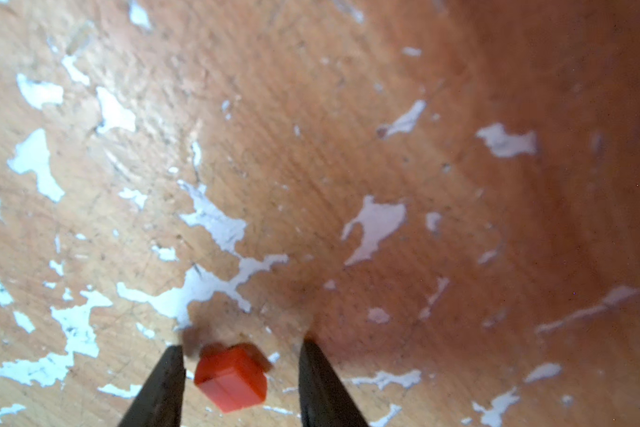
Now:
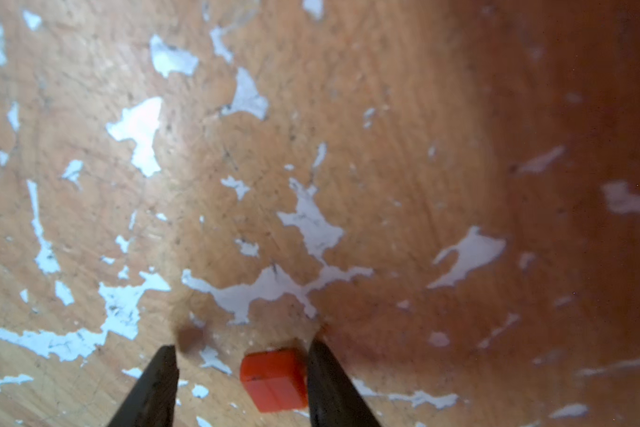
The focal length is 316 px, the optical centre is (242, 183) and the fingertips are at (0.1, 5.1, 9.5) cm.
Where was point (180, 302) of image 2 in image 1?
[125, 315]
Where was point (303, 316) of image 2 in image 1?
[239, 312]
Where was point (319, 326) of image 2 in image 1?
[258, 319]
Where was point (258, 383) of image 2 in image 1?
[210, 383]
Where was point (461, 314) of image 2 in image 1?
[389, 286]
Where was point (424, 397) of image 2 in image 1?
[387, 377]
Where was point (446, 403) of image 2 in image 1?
[412, 380]
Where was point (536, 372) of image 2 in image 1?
[491, 335]
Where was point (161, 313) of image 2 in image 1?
[113, 328]
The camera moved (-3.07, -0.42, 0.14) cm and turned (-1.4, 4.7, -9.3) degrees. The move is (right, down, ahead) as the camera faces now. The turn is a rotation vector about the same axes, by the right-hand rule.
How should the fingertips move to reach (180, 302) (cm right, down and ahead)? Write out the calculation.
Match in image 1: (125, 315)
Lens distortion: small
Corrected for the turn = (125, 315) rotated by (1.4, -4.7, 9.3) degrees = (76, 288)
Disparity in x = 76 - 180 = -104 px
Pixels from centre = 76 - 242 = -166 px
Depth = (focal length * move right - pixels from centre * move ahead) / disparity = (316 * (-3.07) - (-166) * 0.14) / (-104) = (-970.12 - (-23.24)) / (-104) = -946.88 / (-104) = 9.1 cm
Right of the camera: about -1.8 cm
Down from the camera: about 3.2 cm
Offset = (right, down, depth) - fingertips = (-1.8, 3.2, 9.1) - (0.1, 5.1, 9.5) = (-1.9, -1.9, -0.4) cm
Is that point where the fingertips would close? no
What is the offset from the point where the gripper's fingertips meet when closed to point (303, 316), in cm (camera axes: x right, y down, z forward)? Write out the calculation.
Match in image 1: (239, 312)
Lens distortion: small
Corrected for the turn = (239, 312) rotated by (1.4, -4.7, 9.3) degrees = (193, 300)
Disparity in x = 193 - 303 = -110 px
Pixels from centre = 193 - 242 = -49 px
Depth = (focal length * move right - pixels from centre * move ahead) / disparity = (316 * (-3.07) - (-49) * 0.14) / (-110) = (-970.12 - (-6.86)) / (-110) = -963.26 / (-110) = 8.8 cm
Right of the camera: about 1.7 cm
Down from the camera: about 3.5 cm
Offset = (right, down, depth) - fingertips = (1.7, 3.5, 8.8) - (0.1, 5.1, 9.5) = (1.6, -1.6, -0.7) cm
Is that point where the fingertips would close? maybe
